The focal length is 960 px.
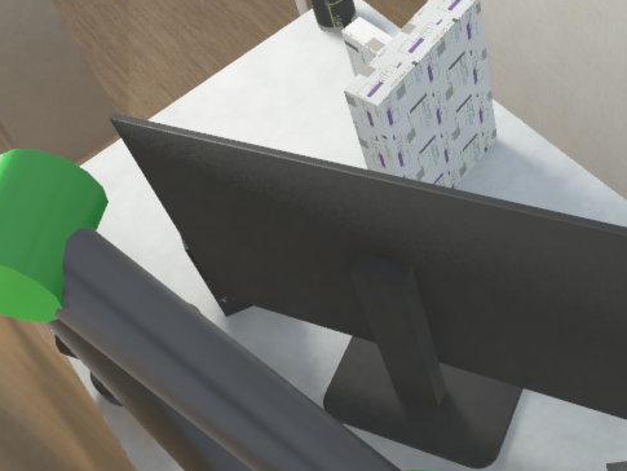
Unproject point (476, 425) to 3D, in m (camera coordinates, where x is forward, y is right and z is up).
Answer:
(1.098, 0.186, -0.216)

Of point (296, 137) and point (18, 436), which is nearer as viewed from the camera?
point (18, 436)

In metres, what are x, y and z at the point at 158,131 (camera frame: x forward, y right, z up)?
(0.918, -0.149, 0.100)

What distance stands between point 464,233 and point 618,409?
0.298 meters

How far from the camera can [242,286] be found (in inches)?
45.27

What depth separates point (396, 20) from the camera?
271.5cm

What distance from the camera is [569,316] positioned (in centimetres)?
87.0

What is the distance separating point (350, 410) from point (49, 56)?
161.5 cm

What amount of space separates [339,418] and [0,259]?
69.8 cm

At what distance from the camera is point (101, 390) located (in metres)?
1.215

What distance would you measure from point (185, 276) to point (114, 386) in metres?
0.680

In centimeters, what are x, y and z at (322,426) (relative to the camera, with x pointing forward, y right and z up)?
(54.4, 0.5, -10.8)

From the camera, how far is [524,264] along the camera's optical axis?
0.830 m

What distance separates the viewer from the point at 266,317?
125.9 cm

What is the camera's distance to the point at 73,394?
5.216ft

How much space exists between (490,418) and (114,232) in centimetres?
62.0

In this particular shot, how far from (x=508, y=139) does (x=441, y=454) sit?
47.0 cm

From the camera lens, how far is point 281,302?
3.732 feet

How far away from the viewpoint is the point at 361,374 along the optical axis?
3.834 feet
